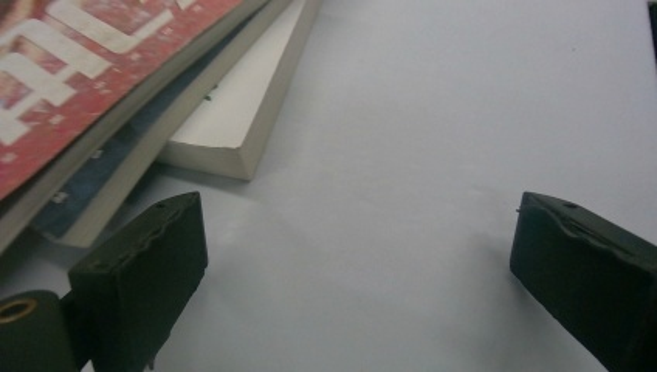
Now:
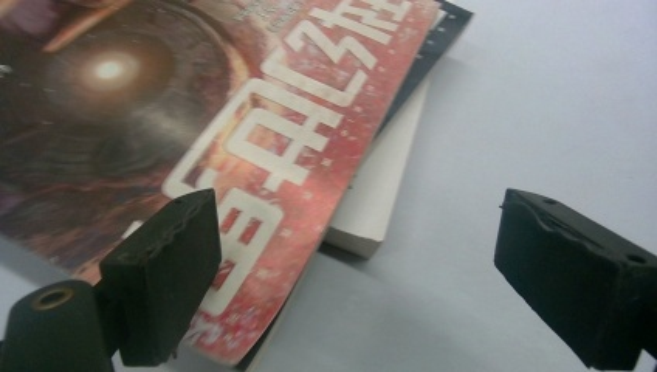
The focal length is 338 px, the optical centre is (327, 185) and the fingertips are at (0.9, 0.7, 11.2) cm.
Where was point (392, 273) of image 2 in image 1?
[277, 192]
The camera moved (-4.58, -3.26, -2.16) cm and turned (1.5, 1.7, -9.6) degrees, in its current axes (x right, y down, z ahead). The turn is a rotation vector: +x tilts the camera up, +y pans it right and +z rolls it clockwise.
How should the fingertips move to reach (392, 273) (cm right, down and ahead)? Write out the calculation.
Match in image 1: (277, 192)
Lens distortion: small
With the camera's turn undone = (277, 192) rotated by (-1.5, -1.7, 9.6) degrees = (266, 192)
Disparity in x = 266 − 392 = -126 px
Pixels from centre = 266 − 327 = -61 px
Depth = (focal length × move right − pixels from centre × move ahead) / disparity = (338 × (-4.58) − (-61) × (-2.16)) / (-126) = (-1548.04 − 131.76) / (-126) = -1679.8 / (-126) = 13.3 cm
Right of the camera = (x − centre x) × depth / focal length = (392 − 327) × 13.3 / 338 = 2.6 cm
Down from the camera = (y − centre y) × depth / focal length = (273 − 185) × 13.3 / 338 = 3.5 cm
From the fingertips = (right, down, depth) − fingertips = (2.6, 3.5, 13.3) − (0.9, 0.7, 11.2) = (1.7, 2.8, 2.1) cm
Between the fingers? no
